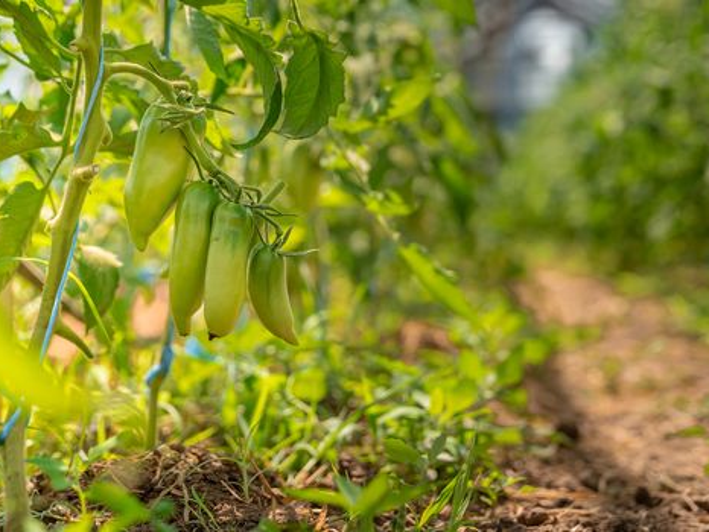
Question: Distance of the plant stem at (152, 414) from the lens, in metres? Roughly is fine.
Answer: 1.17

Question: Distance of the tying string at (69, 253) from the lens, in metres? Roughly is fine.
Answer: 0.94

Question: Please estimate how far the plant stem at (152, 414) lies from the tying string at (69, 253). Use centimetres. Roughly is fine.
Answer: 26

